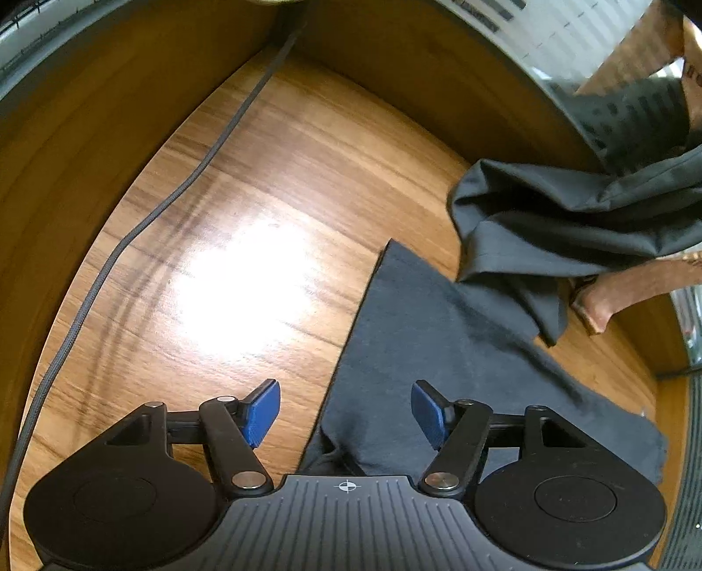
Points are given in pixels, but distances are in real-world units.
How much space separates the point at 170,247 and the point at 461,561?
0.200m

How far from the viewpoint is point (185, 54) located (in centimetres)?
13.4

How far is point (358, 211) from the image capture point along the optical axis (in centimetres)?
24.5

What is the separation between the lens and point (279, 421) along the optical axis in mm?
180

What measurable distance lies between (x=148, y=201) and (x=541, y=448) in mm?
227

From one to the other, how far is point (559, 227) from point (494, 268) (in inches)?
3.82

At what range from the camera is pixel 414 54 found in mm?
237

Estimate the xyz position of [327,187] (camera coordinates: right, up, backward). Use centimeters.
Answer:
(-2.1, 8.1, -23.7)

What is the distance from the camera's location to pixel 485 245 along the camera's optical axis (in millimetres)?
261

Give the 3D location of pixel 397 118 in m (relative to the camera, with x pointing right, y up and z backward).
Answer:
(0.044, 0.180, -0.298)

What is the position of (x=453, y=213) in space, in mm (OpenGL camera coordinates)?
(92, 76, -288)

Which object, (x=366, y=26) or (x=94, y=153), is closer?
(x=94, y=153)

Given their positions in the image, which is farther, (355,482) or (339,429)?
(339,429)

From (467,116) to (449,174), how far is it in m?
0.066

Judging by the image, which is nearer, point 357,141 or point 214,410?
point 214,410

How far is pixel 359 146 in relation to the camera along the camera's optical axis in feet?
0.869

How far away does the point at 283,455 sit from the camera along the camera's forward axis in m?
0.175

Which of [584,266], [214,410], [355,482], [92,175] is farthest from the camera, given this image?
[584,266]

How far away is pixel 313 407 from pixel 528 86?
32.4 cm

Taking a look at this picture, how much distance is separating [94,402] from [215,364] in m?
0.079

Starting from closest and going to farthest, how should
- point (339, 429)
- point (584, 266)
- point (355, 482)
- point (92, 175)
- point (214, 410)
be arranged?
point (355, 482), point (214, 410), point (92, 175), point (339, 429), point (584, 266)

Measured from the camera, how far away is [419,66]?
24.8cm

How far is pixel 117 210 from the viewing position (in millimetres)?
158
